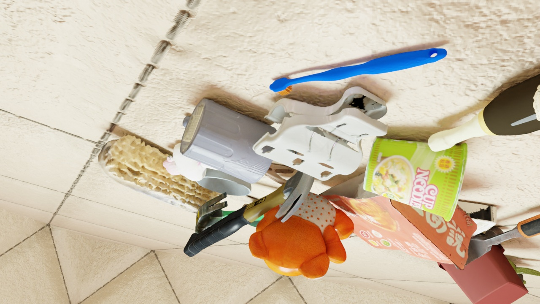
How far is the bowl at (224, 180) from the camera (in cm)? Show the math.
Edges: (204, 176), (249, 193)
Actual span across the line of sight ≈ 9.2 cm
Apparent span = √((249 - 204)² + (193 - 176)²) = 48 px
Focal length ≈ 390 px
Depth = focal length · actual span / apparent span = 390 · 9.2 / 48 = 74.7 cm
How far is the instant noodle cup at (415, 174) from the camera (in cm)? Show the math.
Edges: (369, 159), (462, 183)
Actual span across the line of sight ≈ 12.2 cm
Apparent span = √((462 - 369)² + (183 - 159)²) = 96 px
Depth = focal length · actual span / apparent span = 390 · 12.2 / 96 = 49.6 cm
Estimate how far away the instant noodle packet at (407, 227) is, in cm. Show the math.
Edges: (320, 194), (468, 244)
Actual span across the line of sight ≈ 25.9 cm
Apparent span = √((468 - 320)² + (244 - 194)²) = 156 px
Depth = focal length · actual span / apparent span = 390 · 25.9 / 156 = 64.8 cm
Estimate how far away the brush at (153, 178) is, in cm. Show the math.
Edges: (105, 144), (204, 202)
Actual span across the line of sight ≈ 22.1 cm
Apparent span = √((204 - 105)² + (202 - 144)²) = 115 px
Depth = focal length · actual span / apparent span = 390 · 22.1 / 115 = 74.9 cm
